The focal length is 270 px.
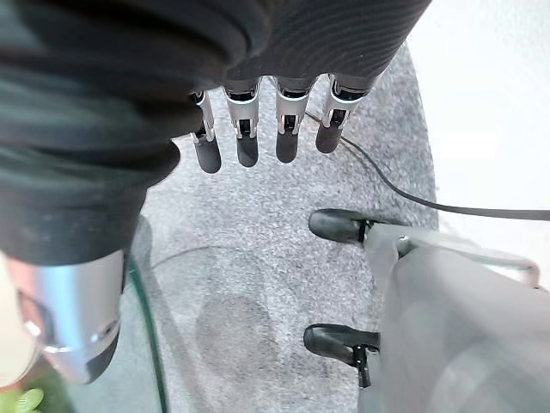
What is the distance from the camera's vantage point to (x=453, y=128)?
1.832 feet

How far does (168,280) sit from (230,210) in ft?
0.83

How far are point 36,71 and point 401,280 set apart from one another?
26.8cm

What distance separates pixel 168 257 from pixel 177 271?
4.4cm

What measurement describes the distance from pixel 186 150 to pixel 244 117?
578 millimetres

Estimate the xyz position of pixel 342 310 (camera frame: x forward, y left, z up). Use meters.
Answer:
(0.619, -0.181, -0.203)

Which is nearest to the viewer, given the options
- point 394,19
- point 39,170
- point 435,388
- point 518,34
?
point 39,170

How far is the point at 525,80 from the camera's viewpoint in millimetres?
531

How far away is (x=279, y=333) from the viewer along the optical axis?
653 mm

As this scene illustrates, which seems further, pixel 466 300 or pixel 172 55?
pixel 466 300

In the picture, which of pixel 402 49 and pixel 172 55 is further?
pixel 402 49

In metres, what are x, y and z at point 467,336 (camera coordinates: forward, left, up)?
(0.142, -0.107, -0.060)

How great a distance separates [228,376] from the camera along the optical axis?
0.69 m

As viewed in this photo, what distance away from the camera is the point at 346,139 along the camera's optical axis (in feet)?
1.94

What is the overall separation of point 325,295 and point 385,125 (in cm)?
39.4

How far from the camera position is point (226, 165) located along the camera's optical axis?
0.66m

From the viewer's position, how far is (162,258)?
716 millimetres

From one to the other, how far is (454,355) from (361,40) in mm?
153

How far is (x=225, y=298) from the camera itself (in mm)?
680

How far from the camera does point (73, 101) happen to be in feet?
0.13

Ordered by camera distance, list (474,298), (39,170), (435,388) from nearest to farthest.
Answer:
(39,170)
(435,388)
(474,298)

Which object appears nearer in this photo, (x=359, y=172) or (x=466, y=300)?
(x=466, y=300)

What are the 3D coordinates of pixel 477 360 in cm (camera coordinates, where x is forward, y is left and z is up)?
(12.8, -10.1, -6.5)
